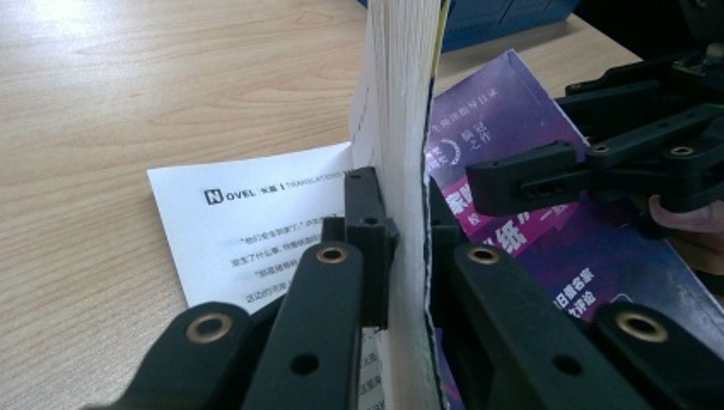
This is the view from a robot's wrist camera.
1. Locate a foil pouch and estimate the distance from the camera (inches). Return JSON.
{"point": null, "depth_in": null}
